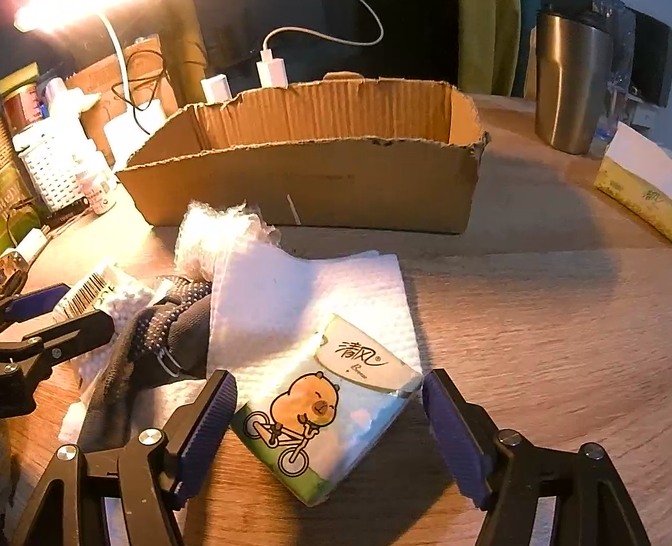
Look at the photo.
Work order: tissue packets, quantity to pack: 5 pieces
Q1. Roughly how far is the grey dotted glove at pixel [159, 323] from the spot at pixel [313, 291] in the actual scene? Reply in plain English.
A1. The straight-line distance between the grey dotted glove at pixel [159, 323] and the spot at pixel [313, 291] is 3.2 inches.

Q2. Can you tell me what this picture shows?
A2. A gripper reaches toward a small packet with a cartoon animal riding a bicycle, on a wooden table with white cloth, a dark dotted glove, an open cardboard box and a metal tumbler.

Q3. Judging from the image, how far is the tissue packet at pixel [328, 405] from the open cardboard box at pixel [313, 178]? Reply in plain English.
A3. The real-world distance between the tissue packet at pixel [328, 405] and the open cardboard box at pixel [313, 178] is approximately 4.9 inches.

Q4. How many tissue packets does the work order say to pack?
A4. The work order says to pack 5 pieces.

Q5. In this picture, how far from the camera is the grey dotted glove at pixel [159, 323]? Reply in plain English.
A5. In camera coordinates, the grey dotted glove at pixel [159, 323] has a depth of 5.3 inches.

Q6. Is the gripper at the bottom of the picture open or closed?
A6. Open

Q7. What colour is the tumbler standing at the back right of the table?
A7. The tumbler is a metallic silver-grey.

